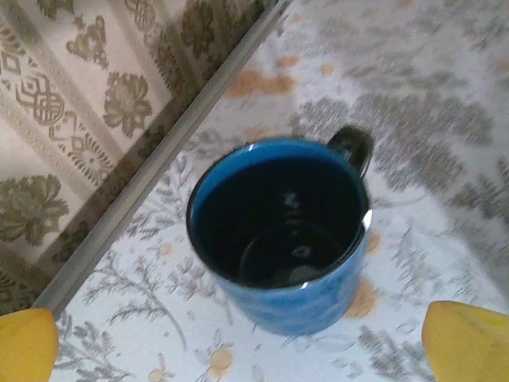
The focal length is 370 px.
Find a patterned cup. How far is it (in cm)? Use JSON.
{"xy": [279, 210], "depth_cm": 24.1}
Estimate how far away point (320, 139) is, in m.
0.31
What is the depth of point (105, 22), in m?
0.33
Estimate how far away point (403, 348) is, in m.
0.20
